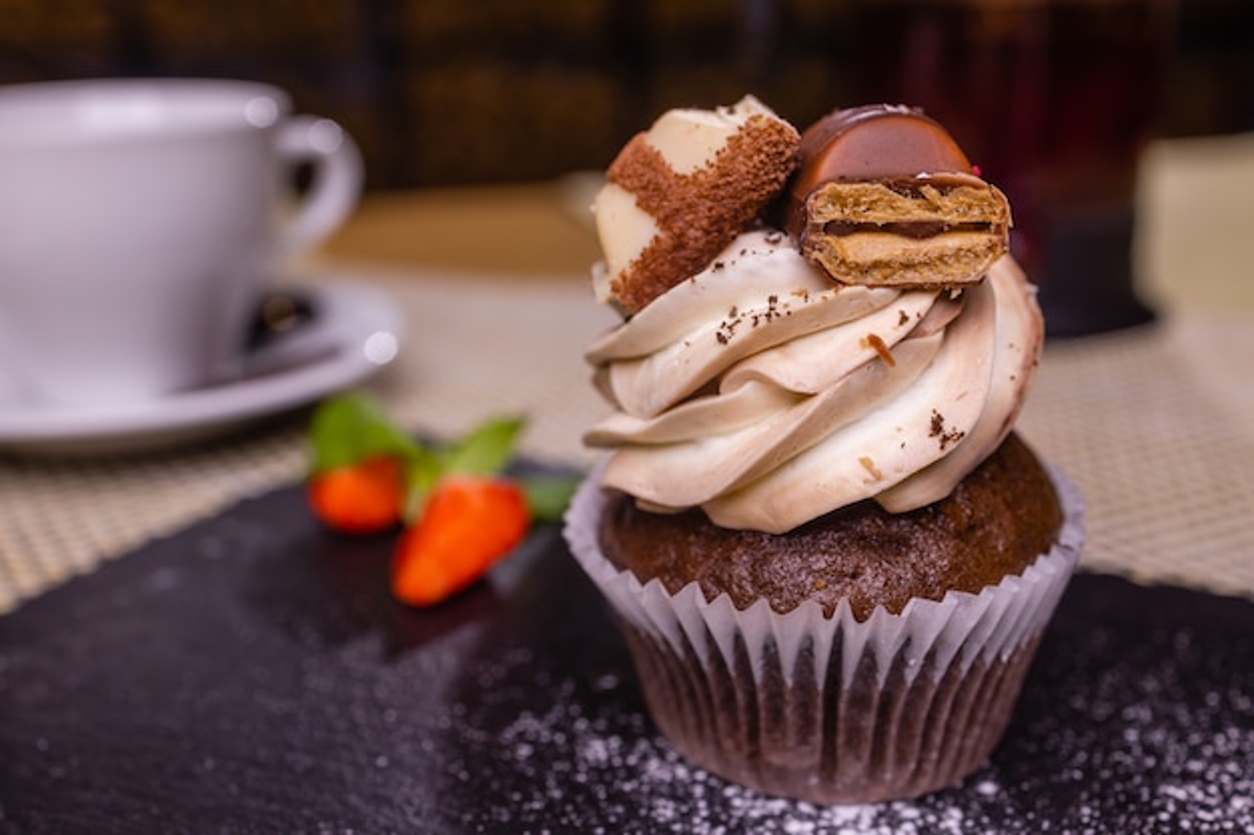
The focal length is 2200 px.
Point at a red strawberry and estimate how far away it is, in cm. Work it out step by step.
Position in the image: (457, 537)
Opposite edges: (397, 595), (517, 485)
Size in pixels = √((517 − 397)² + (595 − 485)²) = 163 px
Actual size ≈ 2.9 cm
Depth = focal length × actual size / size in pixels = 2200 × 2.9 / 163 = 39.1 cm
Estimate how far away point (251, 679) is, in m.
0.356
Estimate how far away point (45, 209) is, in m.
0.439
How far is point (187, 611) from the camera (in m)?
0.380
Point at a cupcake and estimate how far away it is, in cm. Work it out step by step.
Position in the image: (818, 451)
Opposite edges: (776, 115), (860, 799)
Size in pixels = √((860 − 776)² + (799 − 115)²) = 689 px
Actual size ≈ 10.0 cm
Depth = focal length × actual size / size in pixels = 2200 × 10.0 / 689 = 31.9 cm
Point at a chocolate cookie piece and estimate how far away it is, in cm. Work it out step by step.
Position in the image: (894, 203)
Opposite edges: (800, 163), (1006, 249)
Size in pixels = √((1006 − 800)² + (249 − 163)²) = 223 px
Actual size ≈ 3.1 cm
Depth = focal length × actual size / size in pixels = 2200 × 3.1 / 223 = 30.6 cm
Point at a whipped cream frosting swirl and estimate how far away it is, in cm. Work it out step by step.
Position in the image: (810, 387)
Opposite edges: (589, 431), (1034, 363)
Size in pixels = √((1034 − 589)² + (431 − 363)²) = 450 px
Actual size ≈ 6.5 cm
Depth = focal length × actual size / size in pixels = 2200 × 6.5 / 450 = 31.8 cm
